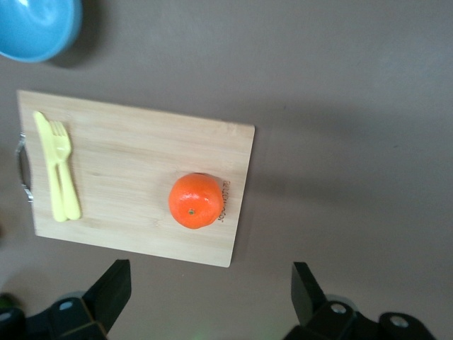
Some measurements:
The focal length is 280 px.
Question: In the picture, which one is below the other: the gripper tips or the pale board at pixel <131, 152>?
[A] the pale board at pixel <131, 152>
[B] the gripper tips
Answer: B

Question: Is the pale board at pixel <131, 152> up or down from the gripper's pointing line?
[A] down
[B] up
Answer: B

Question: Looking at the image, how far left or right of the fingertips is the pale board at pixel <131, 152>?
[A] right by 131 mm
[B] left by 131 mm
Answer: B

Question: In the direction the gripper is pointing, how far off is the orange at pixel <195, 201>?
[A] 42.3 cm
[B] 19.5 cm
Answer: B

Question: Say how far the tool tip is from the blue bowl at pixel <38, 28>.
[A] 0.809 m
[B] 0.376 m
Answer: B

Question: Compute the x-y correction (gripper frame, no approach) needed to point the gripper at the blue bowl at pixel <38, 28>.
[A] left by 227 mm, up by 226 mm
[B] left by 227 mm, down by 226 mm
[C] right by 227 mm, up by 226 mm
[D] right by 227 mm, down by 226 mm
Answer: A

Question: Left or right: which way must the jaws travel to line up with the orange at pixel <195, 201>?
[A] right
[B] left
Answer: B

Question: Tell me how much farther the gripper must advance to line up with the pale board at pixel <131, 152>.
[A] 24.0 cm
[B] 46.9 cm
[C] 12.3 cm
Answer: A

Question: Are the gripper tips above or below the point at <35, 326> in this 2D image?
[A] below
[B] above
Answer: B

